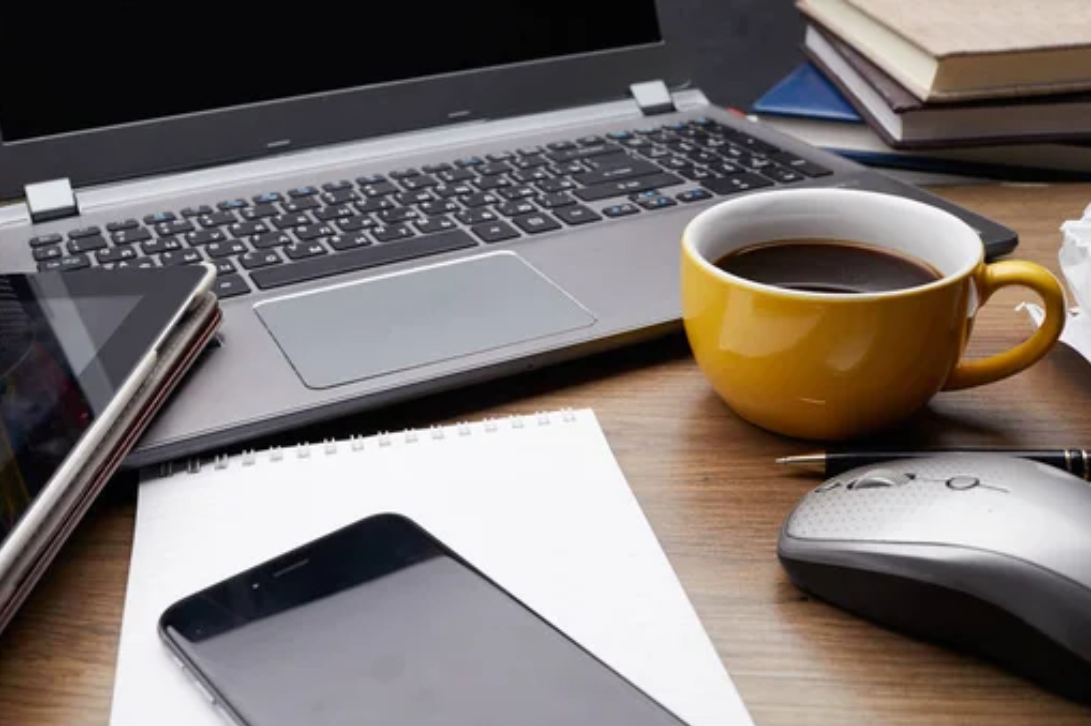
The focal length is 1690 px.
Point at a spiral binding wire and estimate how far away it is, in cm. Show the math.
Position in the image: (359, 444)
Endpoints: (153, 474), (573, 414)
Apparent size = √((573 - 153)² + (474 - 414)²) = 424 px
Actual size ≈ 14.1 cm
Depth = focal length · actual size / apparent size = 1690 · 14.1 / 424 = 56.2 cm
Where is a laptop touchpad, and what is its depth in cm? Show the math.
Position in the image: (419, 318)
Endpoints: (277, 339), (569, 296)
Apparent size = √((569 - 277)² + (339 - 296)²) = 295 px
Actual size ≈ 10.7 cm
Depth = focal length · actual size / apparent size = 1690 · 10.7 / 295 = 61.3 cm
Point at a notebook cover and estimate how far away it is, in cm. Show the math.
Position in the image: (806, 97)
Endpoints: (766, 93), (856, 112)
Apparent size = √((856 - 766)² + (112 - 93)²) = 92 px
Actual size ≈ 4.5 cm
Depth = focal length · actual size / apparent size = 1690 · 4.5 / 92 = 82.7 cm
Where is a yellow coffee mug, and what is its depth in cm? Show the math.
Position in the image: (845, 330)
Endpoints: (682, 313), (1064, 318)
Apparent size = √((1064 - 682)² + (318 - 313)²) = 382 px
Actual size ≈ 12.4 cm
Depth = focal length · actual size / apparent size = 1690 · 12.4 / 382 = 54.9 cm
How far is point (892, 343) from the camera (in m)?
0.535
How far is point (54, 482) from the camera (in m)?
0.506
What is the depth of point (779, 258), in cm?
58.2
